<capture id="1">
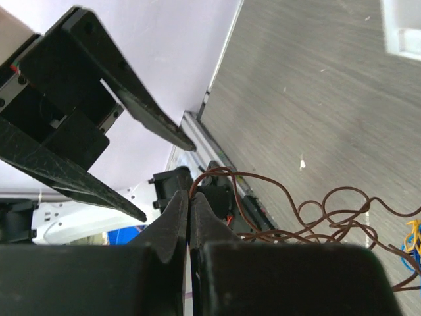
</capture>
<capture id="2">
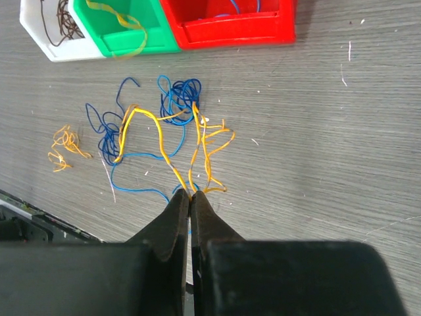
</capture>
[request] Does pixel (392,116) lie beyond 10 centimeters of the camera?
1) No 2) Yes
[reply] 2
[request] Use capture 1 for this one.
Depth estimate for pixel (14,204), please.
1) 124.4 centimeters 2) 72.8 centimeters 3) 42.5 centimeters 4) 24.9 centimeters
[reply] 3
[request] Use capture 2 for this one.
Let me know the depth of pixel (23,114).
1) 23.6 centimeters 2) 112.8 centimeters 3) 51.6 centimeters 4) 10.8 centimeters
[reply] 3
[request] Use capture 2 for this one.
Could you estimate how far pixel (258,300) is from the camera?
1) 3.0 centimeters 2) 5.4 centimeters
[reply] 1
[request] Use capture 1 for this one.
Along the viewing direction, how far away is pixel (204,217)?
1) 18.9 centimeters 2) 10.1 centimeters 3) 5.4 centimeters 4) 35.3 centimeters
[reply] 2
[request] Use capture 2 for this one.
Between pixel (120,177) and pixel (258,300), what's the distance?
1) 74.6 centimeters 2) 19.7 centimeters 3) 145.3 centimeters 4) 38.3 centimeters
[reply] 4
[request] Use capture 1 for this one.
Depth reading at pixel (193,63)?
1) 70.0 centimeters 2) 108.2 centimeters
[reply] 1
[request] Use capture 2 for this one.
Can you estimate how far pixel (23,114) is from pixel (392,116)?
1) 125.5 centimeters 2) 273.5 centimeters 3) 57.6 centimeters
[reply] 3
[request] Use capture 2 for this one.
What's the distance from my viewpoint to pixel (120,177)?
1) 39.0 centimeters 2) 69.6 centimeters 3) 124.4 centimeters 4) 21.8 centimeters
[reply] 1
